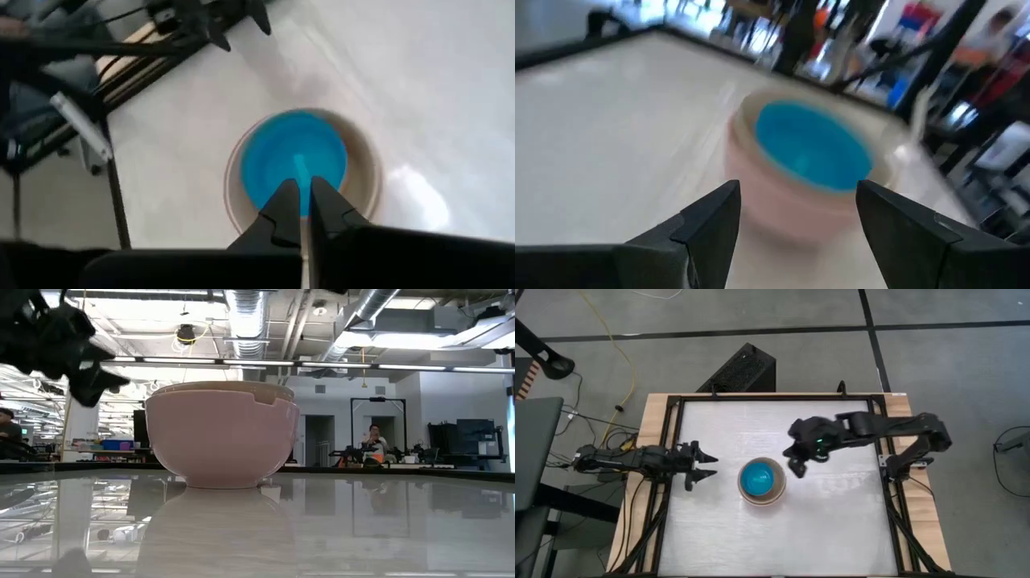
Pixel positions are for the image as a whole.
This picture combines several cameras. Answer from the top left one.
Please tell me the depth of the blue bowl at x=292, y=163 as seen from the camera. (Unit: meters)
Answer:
0.32
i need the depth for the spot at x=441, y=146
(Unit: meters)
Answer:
0.34
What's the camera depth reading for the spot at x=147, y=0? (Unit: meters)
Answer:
0.32
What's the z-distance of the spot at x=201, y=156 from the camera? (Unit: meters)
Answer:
0.48
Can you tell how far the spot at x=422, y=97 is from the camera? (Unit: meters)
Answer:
0.37
